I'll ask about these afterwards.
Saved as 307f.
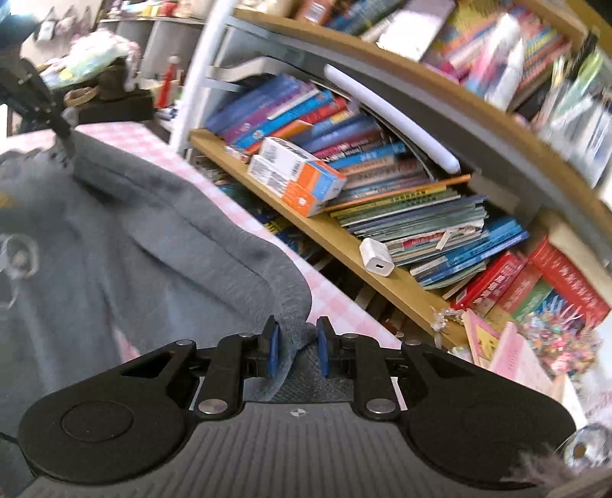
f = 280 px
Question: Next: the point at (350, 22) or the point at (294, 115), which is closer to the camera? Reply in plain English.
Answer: Should be the point at (350, 22).

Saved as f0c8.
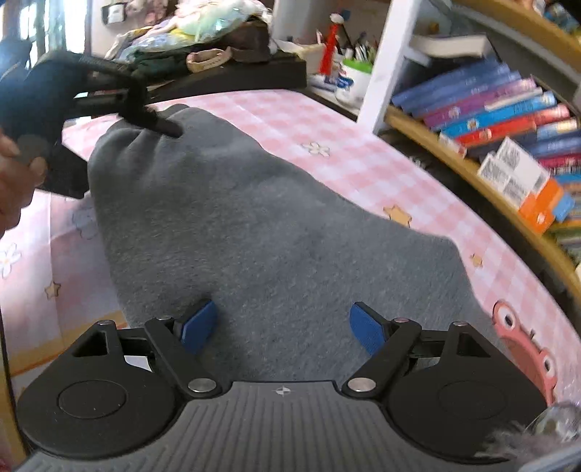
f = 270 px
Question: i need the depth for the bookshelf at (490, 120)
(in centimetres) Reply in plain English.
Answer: 30.8 cm.

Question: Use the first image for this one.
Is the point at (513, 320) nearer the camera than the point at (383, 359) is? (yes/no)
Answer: no

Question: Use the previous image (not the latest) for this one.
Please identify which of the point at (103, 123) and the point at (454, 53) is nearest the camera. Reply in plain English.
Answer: The point at (454, 53) is nearer.

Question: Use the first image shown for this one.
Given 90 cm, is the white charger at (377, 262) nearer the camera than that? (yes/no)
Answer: yes

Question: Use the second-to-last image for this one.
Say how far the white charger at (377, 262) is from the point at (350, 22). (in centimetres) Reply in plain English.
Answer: I get 40.3 cm.

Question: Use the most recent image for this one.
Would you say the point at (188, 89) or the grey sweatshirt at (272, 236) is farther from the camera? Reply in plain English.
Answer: The point at (188, 89) is farther.

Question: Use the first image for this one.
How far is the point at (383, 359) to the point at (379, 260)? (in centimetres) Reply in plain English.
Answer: About 33.3 cm.

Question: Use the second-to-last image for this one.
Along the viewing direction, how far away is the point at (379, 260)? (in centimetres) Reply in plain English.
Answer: Depth: 39.6 cm.

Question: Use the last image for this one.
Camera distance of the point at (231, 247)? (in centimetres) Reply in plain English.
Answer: Its depth is about 16.9 cm.

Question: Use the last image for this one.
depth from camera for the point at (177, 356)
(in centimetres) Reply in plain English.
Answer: Around 6.6 cm.

